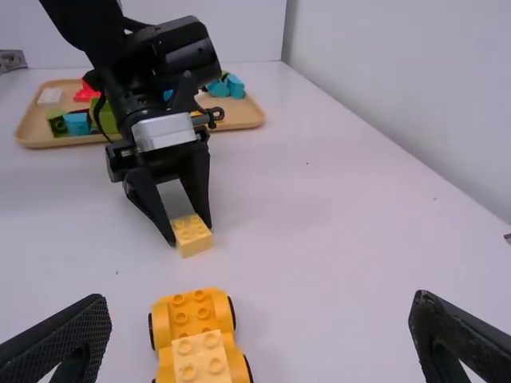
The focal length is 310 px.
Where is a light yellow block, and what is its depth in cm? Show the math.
Position in the image: (200, 354)
Endpoints: (173, 361), (226, 356)
Size in the image = √((226 − 173)² + (361 − 356)²) = 53 px
True size ≈ 3.2 cm
Depth = focal length × true size / size in the image = 310 × 3.2 / 53 = 18.7 cm
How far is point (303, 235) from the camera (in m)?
0.338
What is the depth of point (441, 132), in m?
0.473
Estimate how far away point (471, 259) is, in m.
0.327
